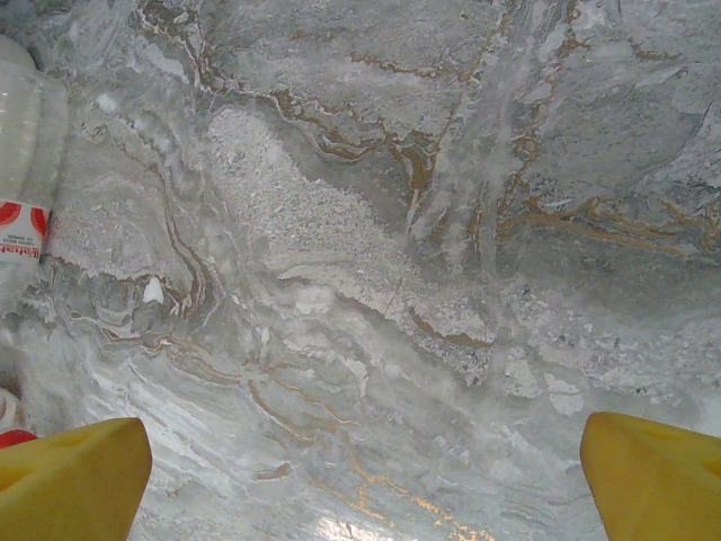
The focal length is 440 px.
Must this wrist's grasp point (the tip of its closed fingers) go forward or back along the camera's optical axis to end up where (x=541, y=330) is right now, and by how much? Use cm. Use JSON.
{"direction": "forward", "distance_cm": 8.1}

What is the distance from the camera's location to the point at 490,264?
0.616ft

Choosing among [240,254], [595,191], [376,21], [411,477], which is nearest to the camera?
[595,191]

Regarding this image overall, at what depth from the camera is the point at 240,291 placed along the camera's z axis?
25.7 centimetres

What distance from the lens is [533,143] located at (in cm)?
18.6

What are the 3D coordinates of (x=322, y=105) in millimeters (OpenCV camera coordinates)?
(-22, -93, 246)

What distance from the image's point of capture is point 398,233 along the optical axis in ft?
0.694

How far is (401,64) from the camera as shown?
0.224 meters

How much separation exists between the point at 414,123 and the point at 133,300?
0.742 feet

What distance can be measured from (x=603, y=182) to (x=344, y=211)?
0.119 m

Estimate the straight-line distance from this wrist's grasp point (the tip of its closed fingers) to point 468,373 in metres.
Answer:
0.103

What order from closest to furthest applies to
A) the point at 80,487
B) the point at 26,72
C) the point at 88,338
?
the point at 80,487, the point at 88,338, the point at 26,72

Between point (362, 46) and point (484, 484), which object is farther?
point (362, 46)

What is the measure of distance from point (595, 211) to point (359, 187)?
0.109m

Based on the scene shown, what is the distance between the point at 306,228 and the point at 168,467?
0.170m

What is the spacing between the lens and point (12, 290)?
363 millimetres

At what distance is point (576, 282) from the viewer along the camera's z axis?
171 millimetres

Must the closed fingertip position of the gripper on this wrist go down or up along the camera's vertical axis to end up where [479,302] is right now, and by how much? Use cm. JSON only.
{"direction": "up", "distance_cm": 2.2}

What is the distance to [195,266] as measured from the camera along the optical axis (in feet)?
0.914

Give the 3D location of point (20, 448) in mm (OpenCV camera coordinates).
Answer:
(-60, 31, 77)

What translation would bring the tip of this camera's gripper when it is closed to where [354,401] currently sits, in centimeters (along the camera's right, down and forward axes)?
(-0.5, 2.7, 11.7)

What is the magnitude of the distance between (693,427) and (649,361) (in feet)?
0.079

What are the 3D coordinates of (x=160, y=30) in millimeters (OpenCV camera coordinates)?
(-155, -185, 335)

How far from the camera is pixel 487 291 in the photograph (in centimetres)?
18.7

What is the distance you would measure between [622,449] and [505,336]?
0.101m

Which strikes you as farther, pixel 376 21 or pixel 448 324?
pixel 376 21

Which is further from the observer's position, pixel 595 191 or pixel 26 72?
pixel 26 72
